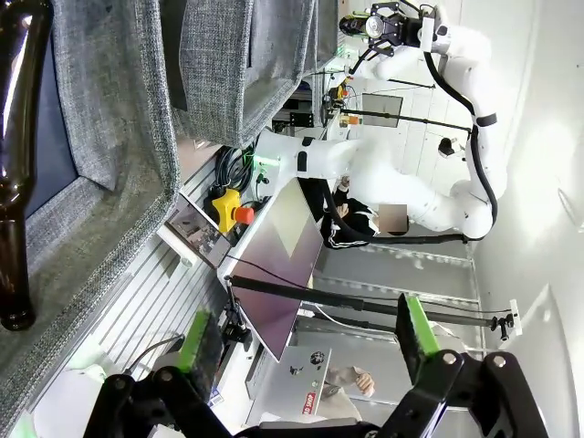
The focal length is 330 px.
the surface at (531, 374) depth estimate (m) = 1.98
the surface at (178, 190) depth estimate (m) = 0.24
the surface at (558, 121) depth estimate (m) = 2.00
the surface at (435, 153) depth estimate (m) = 3.39
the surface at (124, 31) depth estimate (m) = 0.18
